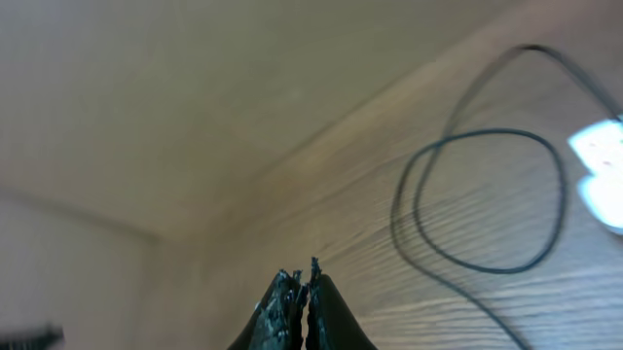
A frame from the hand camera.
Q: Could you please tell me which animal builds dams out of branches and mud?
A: The beaver
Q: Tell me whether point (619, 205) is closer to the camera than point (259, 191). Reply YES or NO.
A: YES
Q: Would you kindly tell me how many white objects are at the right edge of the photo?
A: There seems to be one white object, partly cut off by the edge.
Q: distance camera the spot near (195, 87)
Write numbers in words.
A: Sixty centimetres
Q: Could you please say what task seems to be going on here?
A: Possibly handling a cable
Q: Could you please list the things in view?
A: I can see a looped dark cable, a wood-grained brown surface, a plain beige-grey surface, part of a white object, and black gripper tips at the bottom, with another dark shape in the lower left corner.
